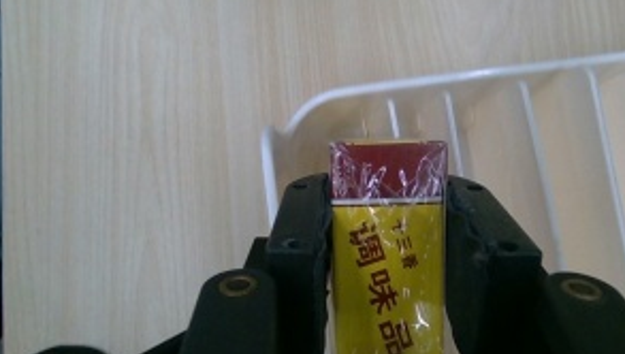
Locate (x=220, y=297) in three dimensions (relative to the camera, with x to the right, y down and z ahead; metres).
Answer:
(-0.013, 0.018, 0.069)

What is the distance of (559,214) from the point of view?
0.220 m

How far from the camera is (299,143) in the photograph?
0.228m

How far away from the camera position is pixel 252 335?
6.1 cm

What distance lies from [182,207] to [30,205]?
7.2 cm

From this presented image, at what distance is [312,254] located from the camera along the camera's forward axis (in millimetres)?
76

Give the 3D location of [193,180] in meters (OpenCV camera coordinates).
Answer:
(-0.057, 0.002, 0.227)

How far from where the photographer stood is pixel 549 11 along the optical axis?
235mm

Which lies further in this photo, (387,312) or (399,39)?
(399,39)

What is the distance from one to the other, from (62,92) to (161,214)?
78 mm

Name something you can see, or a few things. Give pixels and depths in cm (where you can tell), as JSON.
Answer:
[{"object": "small box", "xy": [387, 282], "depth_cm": 9.1}, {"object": "white wire basket", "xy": [525, 71]}]

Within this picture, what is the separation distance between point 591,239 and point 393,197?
0.176 m

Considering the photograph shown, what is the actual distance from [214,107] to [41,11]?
10.0 centimetres

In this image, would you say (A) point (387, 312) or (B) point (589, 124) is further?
(B) point (589, 124)

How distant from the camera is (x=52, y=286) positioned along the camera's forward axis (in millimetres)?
222

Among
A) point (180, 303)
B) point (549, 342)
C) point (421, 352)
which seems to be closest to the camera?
point (549, 342)

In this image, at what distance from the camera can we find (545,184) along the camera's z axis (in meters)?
0.221

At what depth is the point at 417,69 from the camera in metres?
0.232
